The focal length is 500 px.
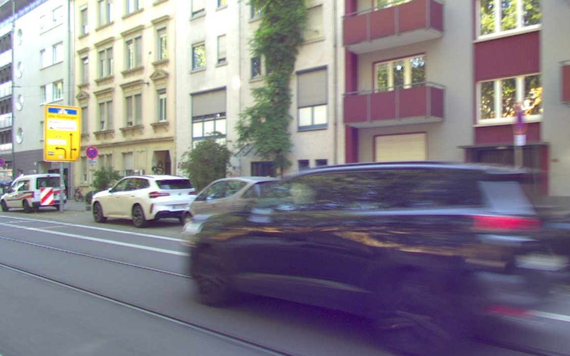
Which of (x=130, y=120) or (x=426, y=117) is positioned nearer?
(x=426, y=117)

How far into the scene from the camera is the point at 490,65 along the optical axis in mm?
15554

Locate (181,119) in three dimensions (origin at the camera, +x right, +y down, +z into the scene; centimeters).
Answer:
(-545, -305, 2732)

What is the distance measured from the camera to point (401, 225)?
165 inches

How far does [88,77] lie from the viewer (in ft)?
117

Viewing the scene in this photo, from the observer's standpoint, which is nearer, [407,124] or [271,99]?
[407,124]

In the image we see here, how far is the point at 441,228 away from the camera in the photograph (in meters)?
3.92

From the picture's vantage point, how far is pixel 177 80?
27.5 meters

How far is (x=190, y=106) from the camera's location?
87.6 ft

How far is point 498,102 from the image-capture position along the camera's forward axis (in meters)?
17.3

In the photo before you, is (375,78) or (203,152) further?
(203,152)

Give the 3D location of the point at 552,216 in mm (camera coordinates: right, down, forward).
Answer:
(1892, 267, 3390)

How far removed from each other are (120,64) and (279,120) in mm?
16002

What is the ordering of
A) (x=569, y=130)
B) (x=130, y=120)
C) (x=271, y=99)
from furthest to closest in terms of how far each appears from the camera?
(x=130, y=120) → (x=271, y=99) → (x=569, y=130)

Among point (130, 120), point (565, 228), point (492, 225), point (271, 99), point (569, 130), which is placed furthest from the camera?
point (130, 120)

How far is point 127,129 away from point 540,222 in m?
30.6

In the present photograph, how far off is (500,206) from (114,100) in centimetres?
3219

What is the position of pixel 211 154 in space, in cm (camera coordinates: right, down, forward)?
(-311, -99, 2188)

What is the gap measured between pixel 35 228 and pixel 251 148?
29.8 feet

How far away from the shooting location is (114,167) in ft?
102

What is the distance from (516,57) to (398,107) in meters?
3.96

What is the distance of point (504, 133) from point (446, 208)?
12846 millimetres

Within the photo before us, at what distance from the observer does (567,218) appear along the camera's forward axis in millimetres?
3252
